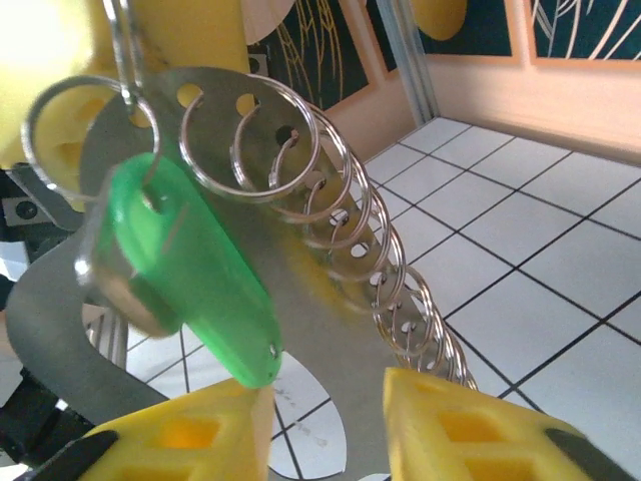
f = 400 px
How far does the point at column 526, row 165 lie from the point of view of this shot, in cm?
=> About 55.1 cm from the camera.
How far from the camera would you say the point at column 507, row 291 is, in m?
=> It's 0.413 m away.
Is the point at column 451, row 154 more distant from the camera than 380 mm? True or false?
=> True.
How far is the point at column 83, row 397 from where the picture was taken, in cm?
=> Depth: 11.6 cm.
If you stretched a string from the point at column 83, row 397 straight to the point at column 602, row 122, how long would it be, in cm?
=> About 60.9 cm.
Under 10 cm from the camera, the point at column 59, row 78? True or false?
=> True.
